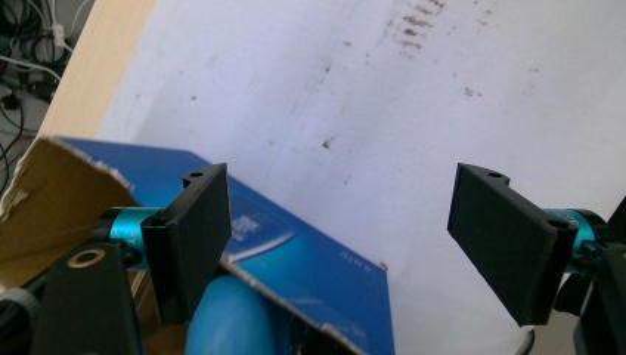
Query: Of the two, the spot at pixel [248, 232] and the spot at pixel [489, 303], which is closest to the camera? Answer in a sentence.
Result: The spot at pixel [248, 232] is closer to the camera.
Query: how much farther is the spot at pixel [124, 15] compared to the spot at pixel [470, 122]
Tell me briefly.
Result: Roughly 59 mm farther from the camera.
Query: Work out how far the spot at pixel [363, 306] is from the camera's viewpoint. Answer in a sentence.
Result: It's roughly 215 mm from the lens.
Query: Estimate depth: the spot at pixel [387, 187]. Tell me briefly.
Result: Looks like 318 mm.
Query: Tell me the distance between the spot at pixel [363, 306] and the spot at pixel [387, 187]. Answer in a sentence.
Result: My estimate is 134 mm.
